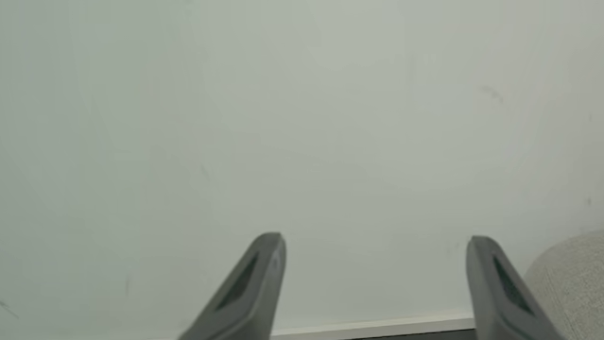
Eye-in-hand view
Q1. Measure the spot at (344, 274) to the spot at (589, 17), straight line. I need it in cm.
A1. 50.6

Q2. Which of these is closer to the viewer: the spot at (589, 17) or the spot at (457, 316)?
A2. spot at (589, 17)

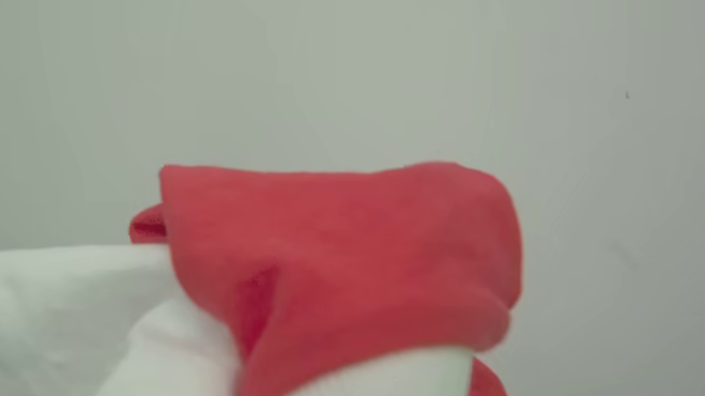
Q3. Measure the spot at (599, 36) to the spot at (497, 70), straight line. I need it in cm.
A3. 9.4

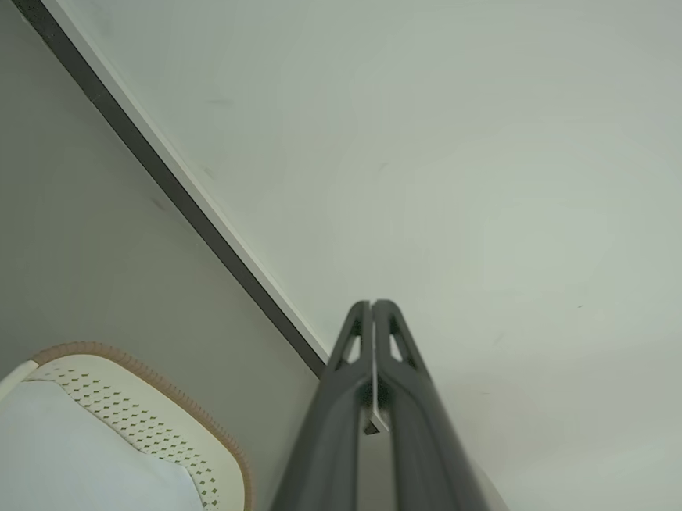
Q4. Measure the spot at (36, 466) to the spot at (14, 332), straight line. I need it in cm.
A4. 15.9

